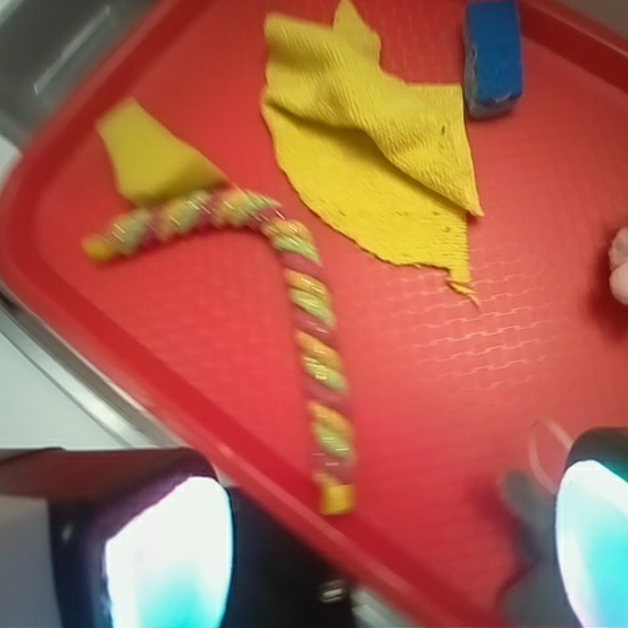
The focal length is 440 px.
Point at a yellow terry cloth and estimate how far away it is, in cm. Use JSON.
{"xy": [373, 150], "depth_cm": 22.2}
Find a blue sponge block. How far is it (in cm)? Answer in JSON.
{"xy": [493, 23], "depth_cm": 22.9}
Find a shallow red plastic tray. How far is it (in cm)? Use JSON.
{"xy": [186, 321], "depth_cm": 22.2}
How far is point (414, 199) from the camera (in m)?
0.220
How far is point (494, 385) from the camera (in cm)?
20.6
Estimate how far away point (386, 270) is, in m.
0.217
